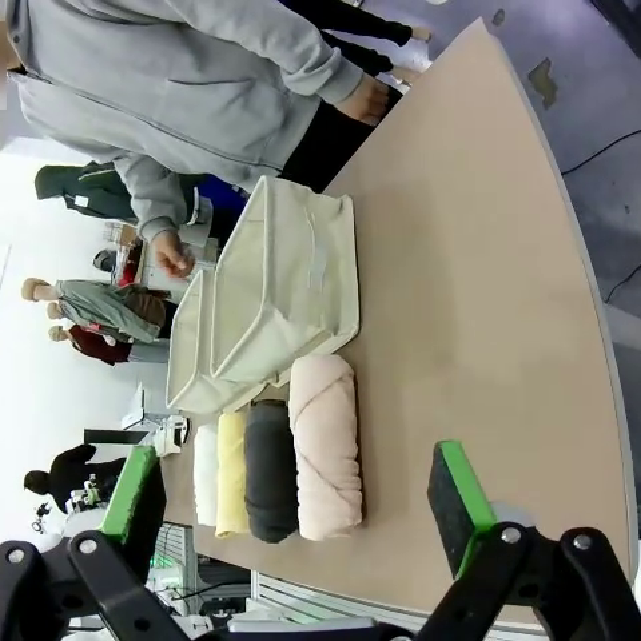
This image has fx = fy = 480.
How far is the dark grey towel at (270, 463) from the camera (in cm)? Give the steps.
True size ≈ 20.8 cm
Edges: (269, 401), (272, 542)
Size in the image = √((272 - 269)² + (542 - 401)²) = 141 px
Distance from the camera = focal length × true size / size in the image = 480 × 20.8 / 141 = 70.8 cm
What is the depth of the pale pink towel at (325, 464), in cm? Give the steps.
True size ≈ 21.0 cm
Edges: (318, 355), (331, 536)
Size in the image = √((331 - 318)² + (536 - 355)²) = 181 px
Distance from the camera = focal length × true size / size in the image = 480 × 21.0 / 181 = 55.7 cm
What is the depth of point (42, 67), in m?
0.602
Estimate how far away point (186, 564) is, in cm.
199.8
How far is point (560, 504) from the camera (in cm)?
30.6
